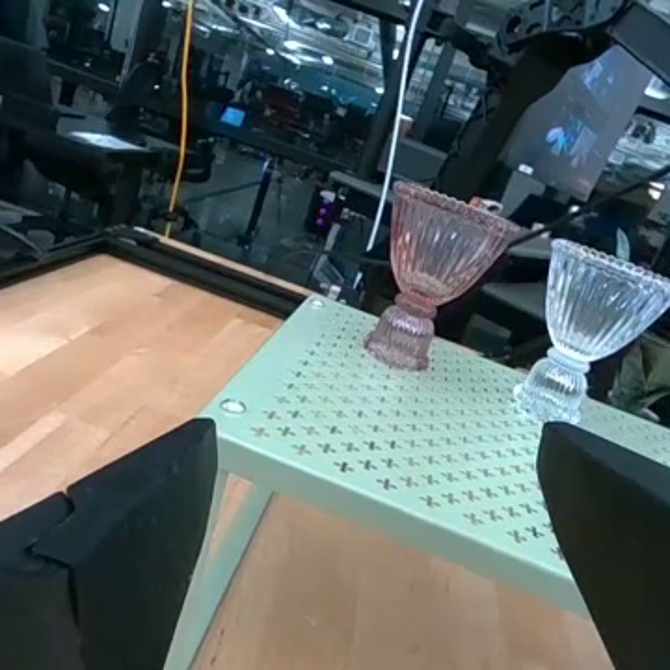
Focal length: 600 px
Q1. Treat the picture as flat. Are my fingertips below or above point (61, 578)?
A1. above

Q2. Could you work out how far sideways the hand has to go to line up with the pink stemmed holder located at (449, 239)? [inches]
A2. 2.1 right

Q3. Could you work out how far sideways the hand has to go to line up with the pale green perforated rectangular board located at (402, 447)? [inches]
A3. 0.9 right

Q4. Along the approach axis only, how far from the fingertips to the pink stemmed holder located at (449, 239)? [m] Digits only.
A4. 0.197

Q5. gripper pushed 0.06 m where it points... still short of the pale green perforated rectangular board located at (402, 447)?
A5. yes

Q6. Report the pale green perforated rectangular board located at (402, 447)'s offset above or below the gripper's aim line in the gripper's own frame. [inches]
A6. 2.6 down

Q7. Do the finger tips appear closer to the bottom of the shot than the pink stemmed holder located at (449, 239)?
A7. yes

